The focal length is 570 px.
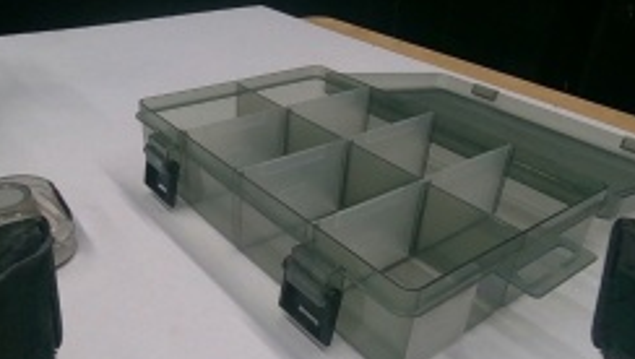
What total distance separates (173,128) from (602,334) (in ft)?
0.73

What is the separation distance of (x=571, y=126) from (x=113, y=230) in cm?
31.2

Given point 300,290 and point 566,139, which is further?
point 566,139

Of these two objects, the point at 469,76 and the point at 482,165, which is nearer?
the point at 482,165

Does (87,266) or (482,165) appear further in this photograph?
(482,165)

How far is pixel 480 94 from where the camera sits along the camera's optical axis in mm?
450

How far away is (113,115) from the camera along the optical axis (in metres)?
0.38

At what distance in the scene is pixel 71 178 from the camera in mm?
304

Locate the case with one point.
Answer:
(19, 209)

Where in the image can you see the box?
(365, 201)

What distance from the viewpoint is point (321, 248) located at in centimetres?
19.9

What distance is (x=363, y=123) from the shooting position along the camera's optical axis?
35.2cm

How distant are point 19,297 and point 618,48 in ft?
5.28

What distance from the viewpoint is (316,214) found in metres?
0.28

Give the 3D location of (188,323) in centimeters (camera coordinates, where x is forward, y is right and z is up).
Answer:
(21.5, -5.0, -5.6)

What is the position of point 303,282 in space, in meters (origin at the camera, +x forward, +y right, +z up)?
(0.205, -0.006, -0.037)

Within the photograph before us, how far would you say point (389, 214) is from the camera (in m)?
0.24

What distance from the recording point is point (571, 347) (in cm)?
22.4

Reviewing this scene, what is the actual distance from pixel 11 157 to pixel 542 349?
0.29 metres
